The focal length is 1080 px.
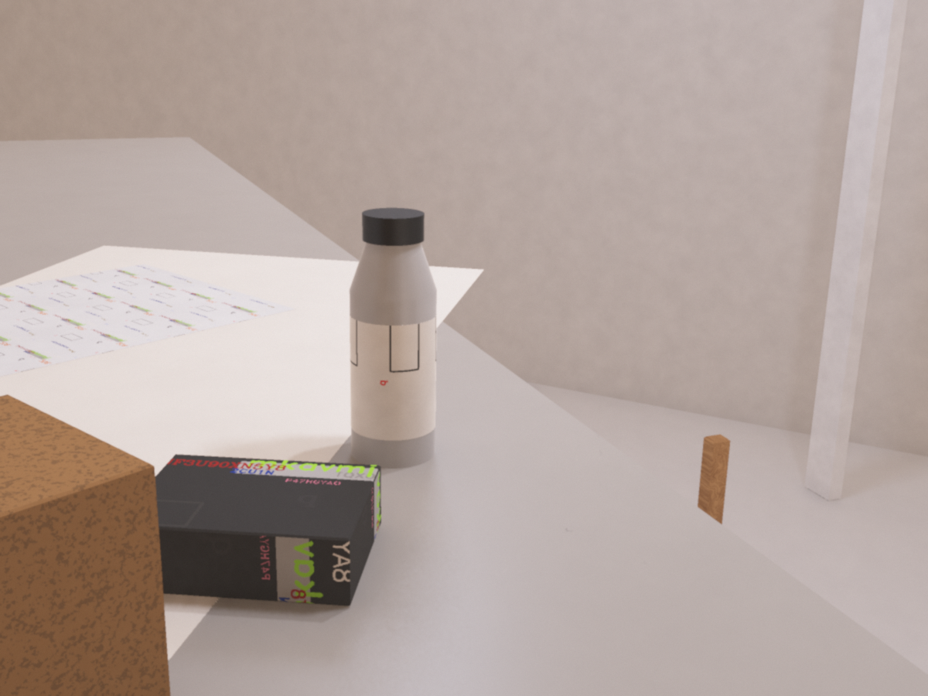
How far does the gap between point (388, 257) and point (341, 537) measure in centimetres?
15.8

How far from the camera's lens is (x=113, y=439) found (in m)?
0.562

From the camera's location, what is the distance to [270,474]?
454mm

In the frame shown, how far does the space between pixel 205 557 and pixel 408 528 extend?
0.098 m

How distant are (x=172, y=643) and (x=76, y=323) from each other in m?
0.439

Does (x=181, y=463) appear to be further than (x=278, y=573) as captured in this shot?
Yes

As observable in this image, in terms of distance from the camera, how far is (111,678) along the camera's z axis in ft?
1.046

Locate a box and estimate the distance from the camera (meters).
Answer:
(266, 527), 0.407 meters

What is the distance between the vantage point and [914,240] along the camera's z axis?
2.781 m

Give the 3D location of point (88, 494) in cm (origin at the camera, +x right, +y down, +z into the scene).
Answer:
(-10.5, 4.1, 30.0)

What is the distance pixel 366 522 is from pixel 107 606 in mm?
139

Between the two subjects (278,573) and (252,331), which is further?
(252,331)

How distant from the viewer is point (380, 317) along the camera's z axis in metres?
0.512

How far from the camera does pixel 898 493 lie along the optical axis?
266.8 centimetres

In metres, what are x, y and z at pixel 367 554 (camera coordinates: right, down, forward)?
(-0.040, 0.085, 0.442)

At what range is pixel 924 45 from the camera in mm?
2656

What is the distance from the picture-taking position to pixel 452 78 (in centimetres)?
328.8

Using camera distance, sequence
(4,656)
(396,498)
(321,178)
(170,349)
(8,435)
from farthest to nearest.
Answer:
(321,178) → (170,349) → (396,498) → (8,435) → (4,656)
